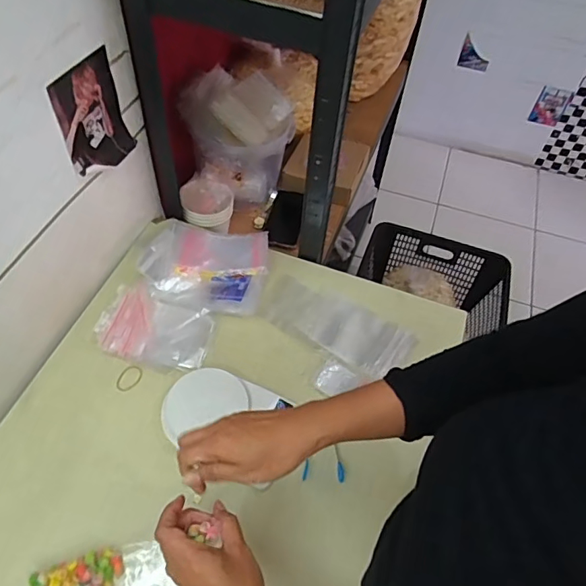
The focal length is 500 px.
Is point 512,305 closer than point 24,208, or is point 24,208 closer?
point 24,208

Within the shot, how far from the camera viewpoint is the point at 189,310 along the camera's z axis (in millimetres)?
815

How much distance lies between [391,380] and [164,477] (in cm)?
36.6

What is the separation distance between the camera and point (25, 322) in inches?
29.46

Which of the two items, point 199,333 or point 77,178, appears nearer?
point 77,178

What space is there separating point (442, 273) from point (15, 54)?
1344 millimetres

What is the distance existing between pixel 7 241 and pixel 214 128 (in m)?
0.432

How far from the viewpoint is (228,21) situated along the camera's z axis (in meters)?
0.620

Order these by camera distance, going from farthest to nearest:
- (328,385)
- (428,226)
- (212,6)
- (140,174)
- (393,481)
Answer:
(428,226) → (140,174) → (328,385) → (393,481) → (212,6)

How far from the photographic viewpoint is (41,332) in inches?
30.22

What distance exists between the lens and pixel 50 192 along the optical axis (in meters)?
0.659

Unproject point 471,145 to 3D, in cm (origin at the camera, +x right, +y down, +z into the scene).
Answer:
(82.7, -68.4, 230.3)

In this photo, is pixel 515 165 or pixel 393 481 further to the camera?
pixel 515 165

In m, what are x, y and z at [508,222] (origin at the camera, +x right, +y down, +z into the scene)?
(0.897, -0.293, 2.076)

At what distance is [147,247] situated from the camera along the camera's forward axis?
33.30 inches

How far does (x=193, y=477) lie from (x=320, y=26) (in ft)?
1.702

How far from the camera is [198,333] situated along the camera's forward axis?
0.791 m

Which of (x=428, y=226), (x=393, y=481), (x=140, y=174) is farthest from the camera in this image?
(x=428, y=226)

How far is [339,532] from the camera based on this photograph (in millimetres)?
642

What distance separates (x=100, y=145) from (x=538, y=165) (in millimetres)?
2125

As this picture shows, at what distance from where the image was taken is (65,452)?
27.15 inches

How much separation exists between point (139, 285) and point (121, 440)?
0.244m

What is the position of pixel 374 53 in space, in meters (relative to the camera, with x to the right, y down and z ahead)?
(0.208, -0.614, 1.276)
